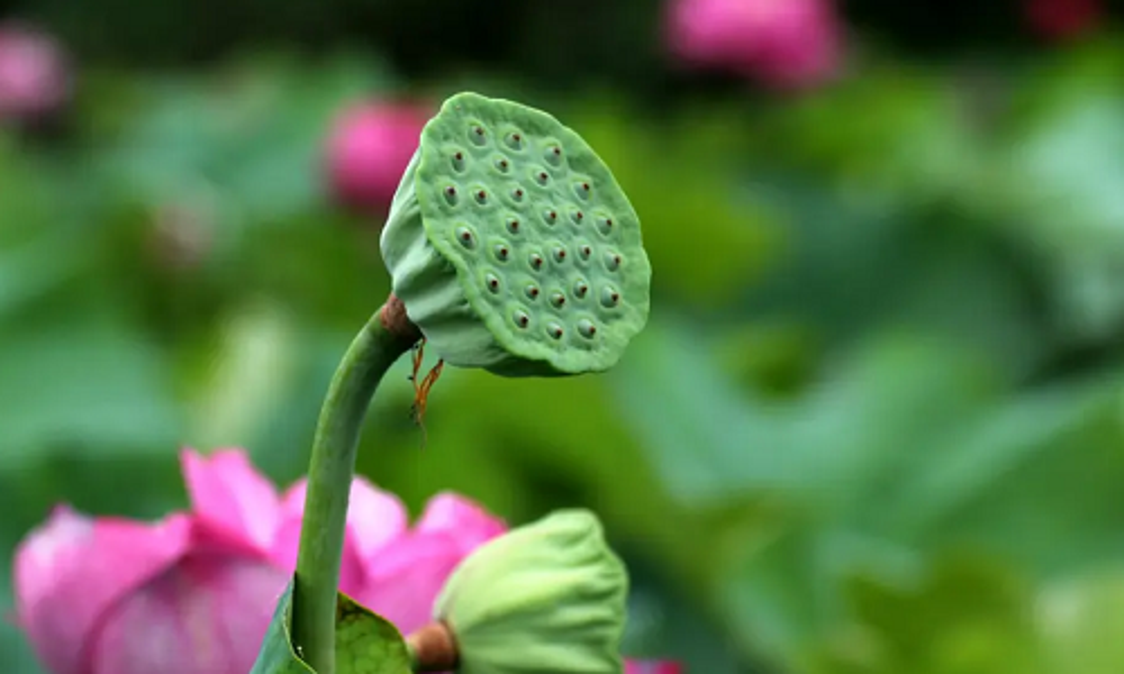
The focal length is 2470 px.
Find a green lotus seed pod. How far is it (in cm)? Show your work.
Pixel: (515, 243)
Opposite edges: (432, 120), (599, 369)
Size in pixels = √((599 − 432)² + (369 − 120)²) = 300 px
Physical size ≈ 8.5 cm
Distance from the camera = focal length × physical size ÷ size in pixels = 2470 × 8.5 ÷ 300 = 70.0 cm
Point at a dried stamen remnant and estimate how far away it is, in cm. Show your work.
Pixel: (423, 385)
Opposite edges: (423, 338), (423, 445)
Size in pixels = 445 − 338 = 107 px
Physical size ≈ 3.3 cm
Distance from the camera = focal length × physical size ÷ size in pixels = 2470 × 3.3 ÷ 107 = 76.2 cm
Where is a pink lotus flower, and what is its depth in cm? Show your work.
Pixel: (372, 153)
Opposite edges: (345, 205), (399, 104)
Size in pixels = √((399 − 345)² + (205 − 104)²) = 115 px
Physical size ≈ 13.6 cm
Distance from the camera = focal length × physical size ÷ size in pixels = 2470 × 13.6 ÷ 115 = 292.1 cm
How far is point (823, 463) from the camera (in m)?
2.32
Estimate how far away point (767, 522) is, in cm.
190.3
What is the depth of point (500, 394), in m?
2.13
